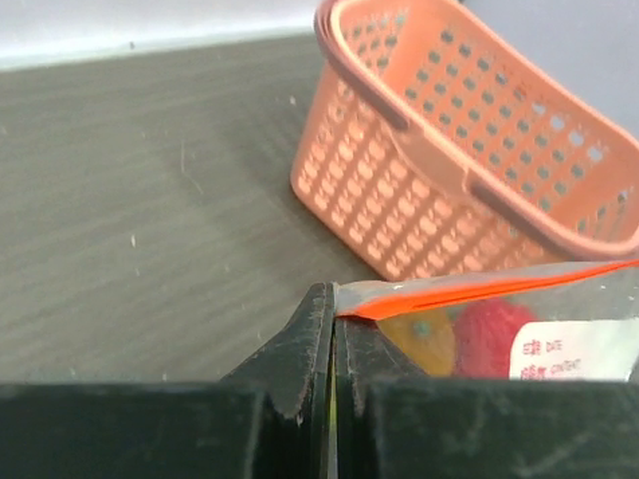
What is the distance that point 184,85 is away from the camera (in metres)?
0.549

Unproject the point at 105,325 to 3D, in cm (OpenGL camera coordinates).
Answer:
(-14.9, -6.0, -37.2)

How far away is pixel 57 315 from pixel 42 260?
0.046 metres

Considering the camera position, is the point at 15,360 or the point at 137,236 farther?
the point at 137,236

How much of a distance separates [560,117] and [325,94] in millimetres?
228

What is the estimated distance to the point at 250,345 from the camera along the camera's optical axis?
15.77 inches

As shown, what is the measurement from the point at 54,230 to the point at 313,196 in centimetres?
21.1

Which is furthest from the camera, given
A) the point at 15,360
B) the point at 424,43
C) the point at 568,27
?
the point at 568,27

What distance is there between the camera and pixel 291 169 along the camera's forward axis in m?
0.491

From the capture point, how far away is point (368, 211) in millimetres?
435

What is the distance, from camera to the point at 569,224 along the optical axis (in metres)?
0.493

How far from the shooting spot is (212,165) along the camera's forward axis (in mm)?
496

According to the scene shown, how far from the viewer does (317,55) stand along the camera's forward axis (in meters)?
0.669

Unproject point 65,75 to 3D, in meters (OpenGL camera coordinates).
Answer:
(-0.238, 0.153, -0.498)

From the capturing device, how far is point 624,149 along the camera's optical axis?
44.8cm

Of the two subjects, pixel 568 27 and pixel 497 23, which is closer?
pixel 568 27

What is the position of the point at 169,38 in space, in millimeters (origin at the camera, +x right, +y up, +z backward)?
(-169, 227, -597)

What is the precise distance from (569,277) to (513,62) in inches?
12.68

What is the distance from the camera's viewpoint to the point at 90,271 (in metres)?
0.392

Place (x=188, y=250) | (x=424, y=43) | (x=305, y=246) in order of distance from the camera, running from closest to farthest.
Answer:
(x=188, y=250), (x=305, y=246), (x=424, y=43)

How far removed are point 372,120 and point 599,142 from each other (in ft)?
0.752

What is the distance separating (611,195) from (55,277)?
457mm

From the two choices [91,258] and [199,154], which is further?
[199,154]
